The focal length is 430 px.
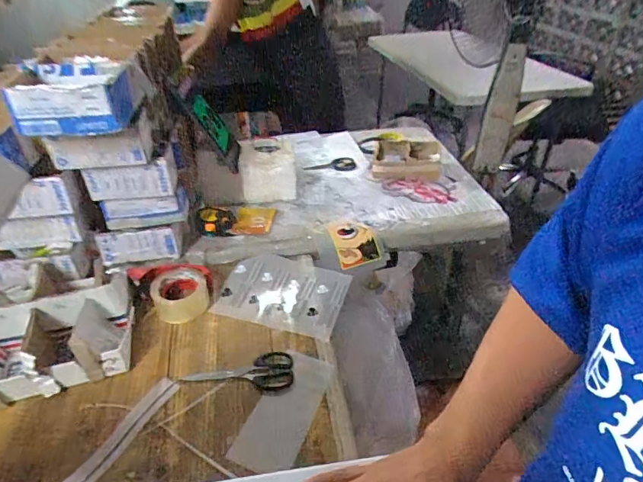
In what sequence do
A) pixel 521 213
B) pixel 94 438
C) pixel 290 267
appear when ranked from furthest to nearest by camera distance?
pixel 521 213 → pixel 290 267 → pixel 94 438

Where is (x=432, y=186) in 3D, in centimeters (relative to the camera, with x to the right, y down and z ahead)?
(29.9, -14.7, 117.8)

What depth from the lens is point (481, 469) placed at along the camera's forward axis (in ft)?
1.276

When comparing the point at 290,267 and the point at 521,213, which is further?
the point at 521,213

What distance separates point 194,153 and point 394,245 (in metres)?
0.496

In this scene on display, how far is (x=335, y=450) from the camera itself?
2.034ft

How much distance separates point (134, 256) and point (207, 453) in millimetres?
459

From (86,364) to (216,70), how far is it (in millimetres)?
1061

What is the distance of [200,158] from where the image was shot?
96.1cm

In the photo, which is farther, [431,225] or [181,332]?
[431,225]

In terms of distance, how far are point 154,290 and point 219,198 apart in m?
0.328

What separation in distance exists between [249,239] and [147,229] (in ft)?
0.725

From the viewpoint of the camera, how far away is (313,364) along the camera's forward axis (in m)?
0.727

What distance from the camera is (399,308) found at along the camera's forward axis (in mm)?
1523

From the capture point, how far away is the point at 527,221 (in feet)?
8.309

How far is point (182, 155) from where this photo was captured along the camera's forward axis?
927 millimetres

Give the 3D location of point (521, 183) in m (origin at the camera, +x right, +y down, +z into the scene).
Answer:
(1.155, -0.334, 2.551)

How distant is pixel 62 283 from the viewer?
2.686ft

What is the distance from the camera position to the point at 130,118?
27.18 inches

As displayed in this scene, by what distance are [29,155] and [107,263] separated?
10.23 inches

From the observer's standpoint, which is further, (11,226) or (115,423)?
(11,226)

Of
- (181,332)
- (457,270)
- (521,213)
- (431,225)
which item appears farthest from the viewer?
(521,213)

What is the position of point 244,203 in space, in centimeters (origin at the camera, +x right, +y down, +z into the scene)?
(-19.8, -9.7, 110.1)
